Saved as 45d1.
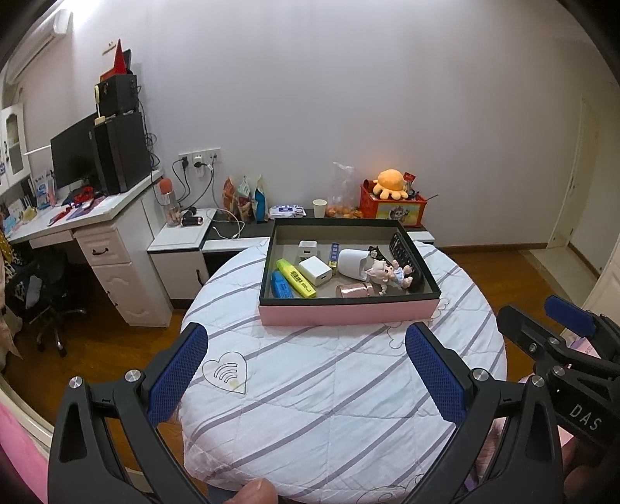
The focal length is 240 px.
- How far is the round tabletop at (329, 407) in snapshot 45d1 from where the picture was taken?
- 25.2 cm.
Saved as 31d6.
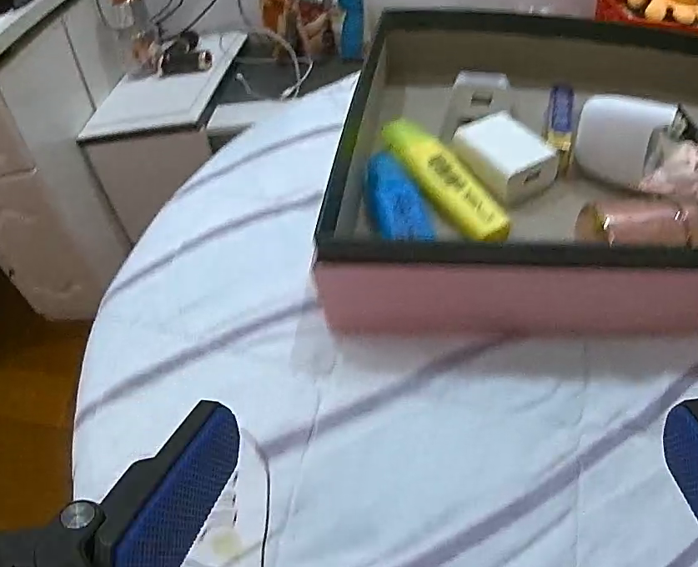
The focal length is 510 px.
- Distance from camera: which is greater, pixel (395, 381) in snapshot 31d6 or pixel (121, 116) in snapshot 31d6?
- Pixel (121, 116) in snapshot 31d6.
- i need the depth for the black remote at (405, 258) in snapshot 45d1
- 44.0 cm.
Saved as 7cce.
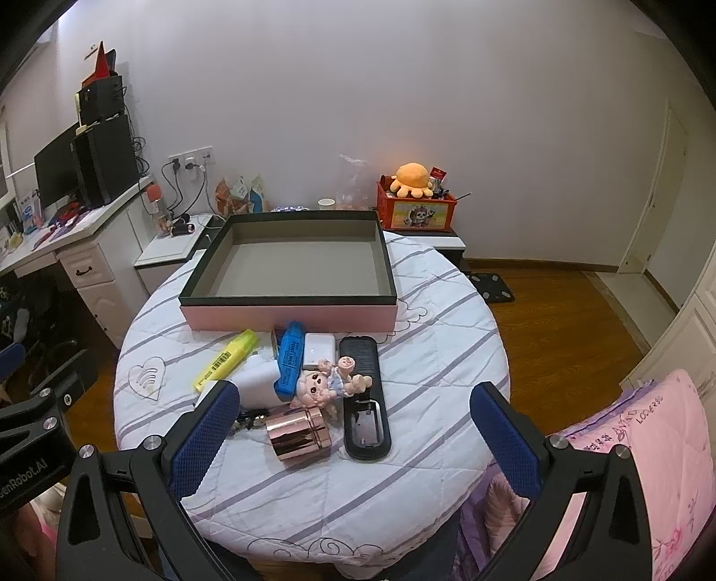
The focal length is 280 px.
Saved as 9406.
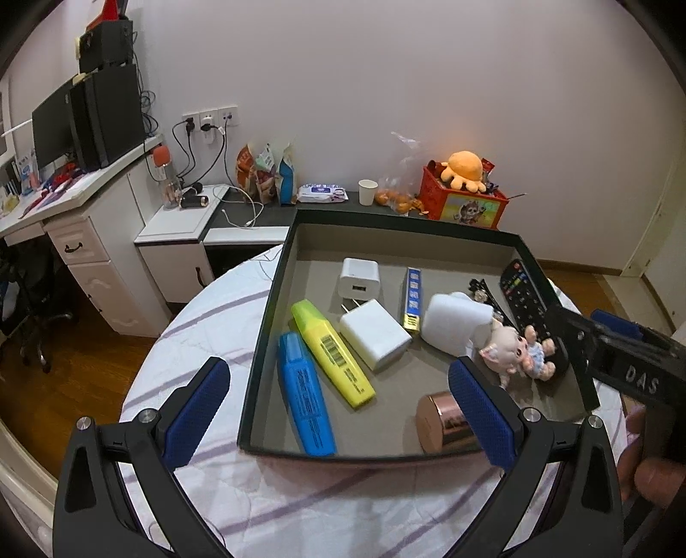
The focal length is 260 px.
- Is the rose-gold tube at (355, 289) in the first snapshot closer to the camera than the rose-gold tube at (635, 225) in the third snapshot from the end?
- No.
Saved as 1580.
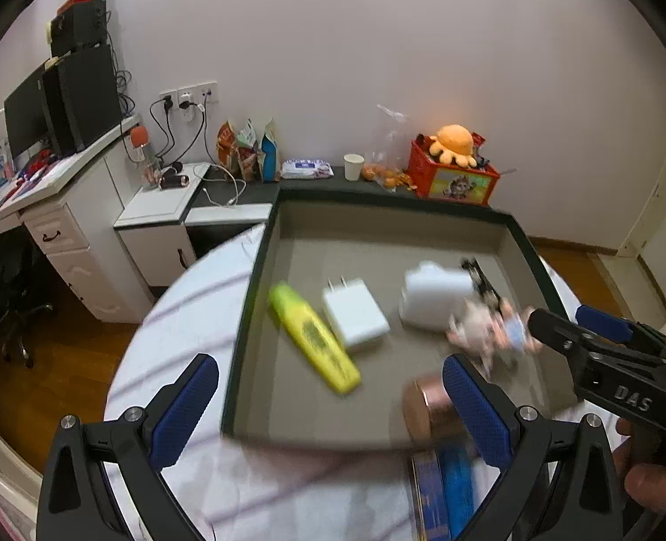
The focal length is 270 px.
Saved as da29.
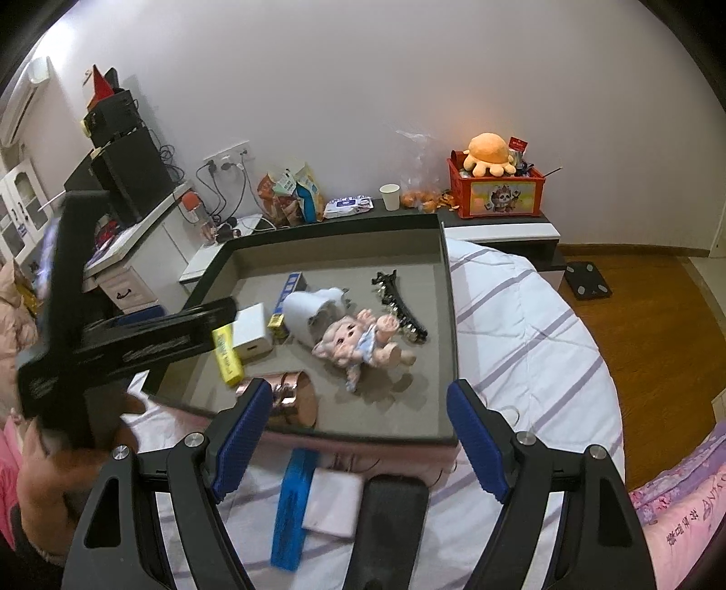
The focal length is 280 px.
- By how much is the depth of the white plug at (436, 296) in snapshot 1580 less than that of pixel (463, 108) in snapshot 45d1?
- 81.7 cm.
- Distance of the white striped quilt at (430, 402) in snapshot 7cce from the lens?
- 28.1 cm.
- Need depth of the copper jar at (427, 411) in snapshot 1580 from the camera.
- 14.3 cm.
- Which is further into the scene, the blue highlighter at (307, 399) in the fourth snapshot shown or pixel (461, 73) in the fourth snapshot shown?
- Pixel (461, 73) in the fourth snapshot shown.
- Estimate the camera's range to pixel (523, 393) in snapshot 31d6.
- 20.5 cm.
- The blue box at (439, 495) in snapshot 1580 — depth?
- 13.0 cm.
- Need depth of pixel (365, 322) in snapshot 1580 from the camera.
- 20.9 cm.
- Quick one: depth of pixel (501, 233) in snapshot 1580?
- 29.7 cm.
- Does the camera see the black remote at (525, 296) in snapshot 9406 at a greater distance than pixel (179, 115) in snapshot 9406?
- No.
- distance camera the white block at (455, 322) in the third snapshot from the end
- 20.0 cm.
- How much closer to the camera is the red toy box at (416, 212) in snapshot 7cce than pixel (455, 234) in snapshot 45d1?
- 46.1 cm.
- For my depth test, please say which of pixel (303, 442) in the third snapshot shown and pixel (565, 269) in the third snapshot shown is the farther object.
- Pixel (565, 269) in the third snapshot shown.
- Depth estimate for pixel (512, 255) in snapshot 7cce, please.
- 166.2 cm.
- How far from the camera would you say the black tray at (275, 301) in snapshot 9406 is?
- 20.7 cm.
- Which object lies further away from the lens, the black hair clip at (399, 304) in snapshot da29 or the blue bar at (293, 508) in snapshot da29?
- The black hair clip.
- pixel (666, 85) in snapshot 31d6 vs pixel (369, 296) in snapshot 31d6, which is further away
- Pixel (666, 85) in snapshot 31d6.
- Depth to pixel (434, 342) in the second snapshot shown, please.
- 22.7 cm.
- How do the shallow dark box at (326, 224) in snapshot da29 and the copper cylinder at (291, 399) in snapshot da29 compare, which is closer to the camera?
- The copper cylinder.
